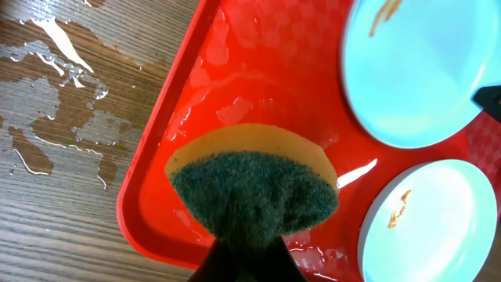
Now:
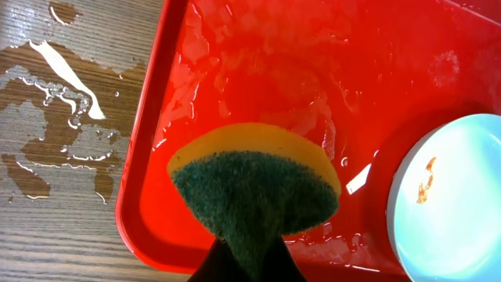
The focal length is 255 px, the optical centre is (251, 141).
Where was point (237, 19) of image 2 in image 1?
[262, 34]
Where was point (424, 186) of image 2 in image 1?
[396, 213]
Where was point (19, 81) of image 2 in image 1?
[37, 56]
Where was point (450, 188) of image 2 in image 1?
[417, 218]
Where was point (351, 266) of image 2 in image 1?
[319, 275]
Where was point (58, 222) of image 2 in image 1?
[56, 199]
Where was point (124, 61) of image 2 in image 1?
[147, 54]
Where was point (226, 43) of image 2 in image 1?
[247, 55]
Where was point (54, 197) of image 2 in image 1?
[55, 176]
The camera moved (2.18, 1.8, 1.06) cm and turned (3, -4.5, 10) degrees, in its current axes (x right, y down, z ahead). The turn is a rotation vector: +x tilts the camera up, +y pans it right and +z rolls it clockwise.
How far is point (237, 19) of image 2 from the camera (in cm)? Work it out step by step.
Same point in image 1: (262, 34)
Lens distortion: small
Corrected for the turn = (262, 34) rotated by (-3, 4.5, -10) degrees = (264, 47)
Disparity in y = 47 − 19 = 28 px
Pixels from centre = 47 − 141 = -94 px
Depth = (focal length × move down − pixels from centre × move ahead) ÷ disparity = (255 × 1.8 − (-94) × 1.06) ÷ 28 = (459 − (-99.64)) ÷ 28 = 558.64 ÷ 28 = 20.0 cm
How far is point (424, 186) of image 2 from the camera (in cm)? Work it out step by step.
Same point in image 1: (396, 213)
Lens distortion: small
Corrected for the turn = (396, 213) rotated by (-3, 4.5, -10) degrees = (439, 202)
Disparity in y = 202 − 186 = 16 px
Pixels from centre = 202 − 141 = 61 px
Depth = (focal length × move down − pixels from centre × move ahead) ÷ disparity = (255 × 1.8 − 61 × 1.06) ÷ 16 = (459 − 64.66) ÷ 16 = 394.34 ÷ 16 = 24.6 cm
